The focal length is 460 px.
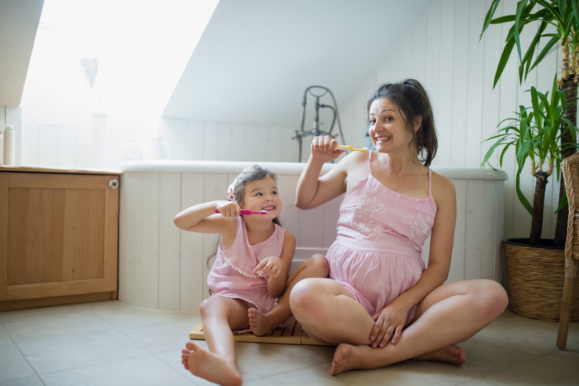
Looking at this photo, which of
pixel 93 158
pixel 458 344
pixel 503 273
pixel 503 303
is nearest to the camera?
pixel 503 303

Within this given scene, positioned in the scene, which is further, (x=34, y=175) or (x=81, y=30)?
(x=81, y=30)

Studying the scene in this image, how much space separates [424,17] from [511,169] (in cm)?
104

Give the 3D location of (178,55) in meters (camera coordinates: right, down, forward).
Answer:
(-0.62, -0.76, 2.55)

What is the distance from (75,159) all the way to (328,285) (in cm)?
188

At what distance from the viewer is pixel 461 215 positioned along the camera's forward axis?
1809 mm

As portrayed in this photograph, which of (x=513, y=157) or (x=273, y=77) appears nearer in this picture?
(x=513, y=157)

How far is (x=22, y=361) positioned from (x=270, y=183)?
2.72 feet

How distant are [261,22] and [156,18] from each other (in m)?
0.66

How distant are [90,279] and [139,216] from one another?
1.07 ft

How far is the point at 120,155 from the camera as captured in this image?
8.74ft

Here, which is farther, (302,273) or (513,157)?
(513,157)

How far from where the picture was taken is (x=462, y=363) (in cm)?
121

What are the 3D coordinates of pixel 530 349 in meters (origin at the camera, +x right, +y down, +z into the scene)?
(0.72, 0.46, 1.37)

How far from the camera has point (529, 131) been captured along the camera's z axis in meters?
1.70

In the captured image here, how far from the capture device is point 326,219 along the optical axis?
1734mm

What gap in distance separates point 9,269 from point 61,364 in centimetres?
70

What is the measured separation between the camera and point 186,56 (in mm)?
2471

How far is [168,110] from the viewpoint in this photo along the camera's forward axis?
9.06 ft

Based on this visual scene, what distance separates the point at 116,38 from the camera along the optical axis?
261cm

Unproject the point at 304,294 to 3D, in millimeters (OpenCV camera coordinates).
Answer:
(38, 257, 1163)

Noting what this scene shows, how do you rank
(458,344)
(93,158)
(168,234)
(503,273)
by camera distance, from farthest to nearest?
1. (93,158)
2. (503,273)
3. (168,234)
4. (458,344)

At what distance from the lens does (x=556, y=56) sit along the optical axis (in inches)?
75.3
